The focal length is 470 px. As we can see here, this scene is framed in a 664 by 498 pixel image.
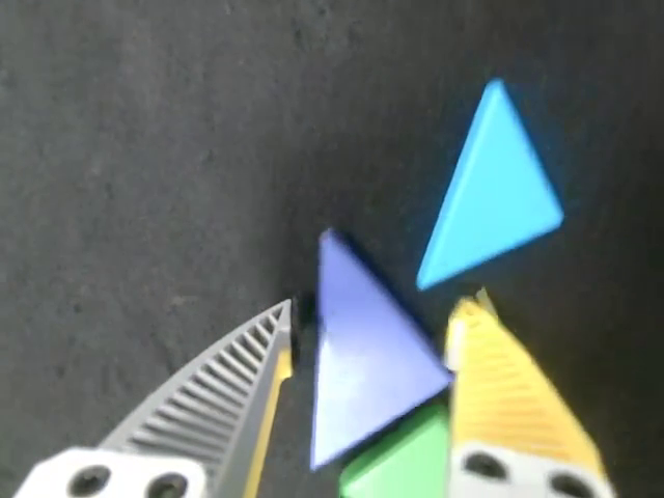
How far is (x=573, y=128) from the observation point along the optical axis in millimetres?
107

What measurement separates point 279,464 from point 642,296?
0.359ft

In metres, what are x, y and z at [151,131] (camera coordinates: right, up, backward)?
(-0.045, 0.029, -0.119)

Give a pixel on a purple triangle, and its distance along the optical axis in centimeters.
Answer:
[364,358], 12.7 centimeters

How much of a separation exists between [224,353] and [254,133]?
54mm

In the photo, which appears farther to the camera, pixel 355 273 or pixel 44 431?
pixel 44 431

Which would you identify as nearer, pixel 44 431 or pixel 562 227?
pixel 562 227

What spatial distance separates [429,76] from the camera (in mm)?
108

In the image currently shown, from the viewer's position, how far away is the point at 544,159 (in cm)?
11.0

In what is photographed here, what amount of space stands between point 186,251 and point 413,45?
0.254 feet

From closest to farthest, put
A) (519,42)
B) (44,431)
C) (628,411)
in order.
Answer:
1. (519,42)
2. (628,411)
3. (44,431)

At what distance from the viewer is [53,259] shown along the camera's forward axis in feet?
0.434

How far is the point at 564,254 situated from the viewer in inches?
4.56

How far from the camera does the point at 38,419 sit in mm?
148

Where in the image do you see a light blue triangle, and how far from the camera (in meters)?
(488,191), 0.112 meters

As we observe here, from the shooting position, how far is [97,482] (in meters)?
0.073

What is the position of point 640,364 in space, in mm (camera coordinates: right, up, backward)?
(80, -30, -121)

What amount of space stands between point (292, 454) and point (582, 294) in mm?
92

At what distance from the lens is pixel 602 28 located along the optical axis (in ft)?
0.331
